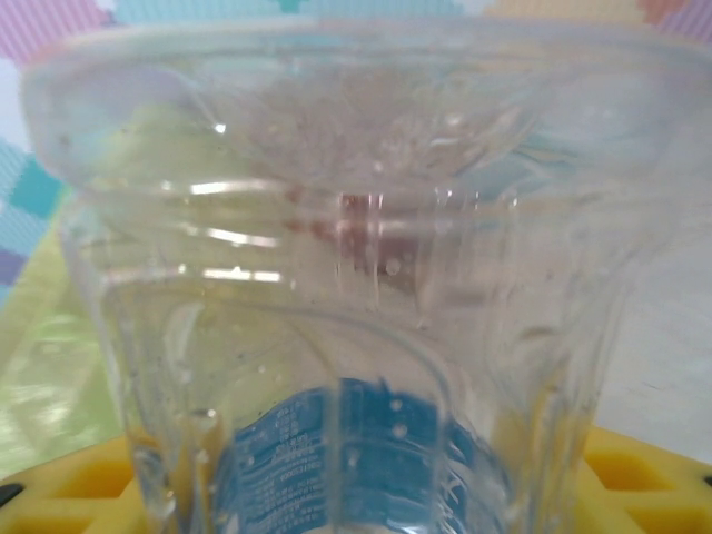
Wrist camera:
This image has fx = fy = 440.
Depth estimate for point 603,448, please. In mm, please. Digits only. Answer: 69
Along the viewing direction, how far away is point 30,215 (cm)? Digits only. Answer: 45.9
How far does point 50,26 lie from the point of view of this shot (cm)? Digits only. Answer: 30.4
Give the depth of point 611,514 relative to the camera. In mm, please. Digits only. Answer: 56
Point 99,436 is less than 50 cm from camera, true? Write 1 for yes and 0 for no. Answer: 1
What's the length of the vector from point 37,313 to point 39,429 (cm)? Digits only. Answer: 24.0
